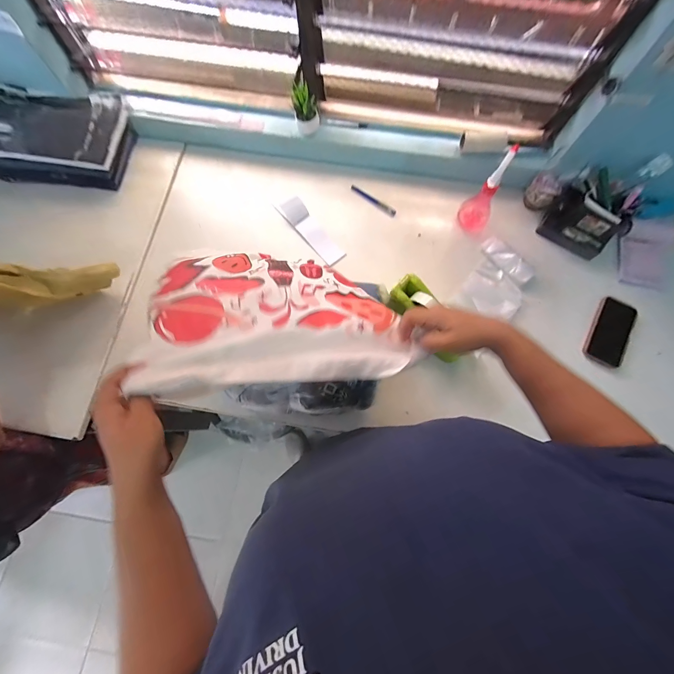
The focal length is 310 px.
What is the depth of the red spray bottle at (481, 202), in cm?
71.2
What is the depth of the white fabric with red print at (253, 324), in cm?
48.6
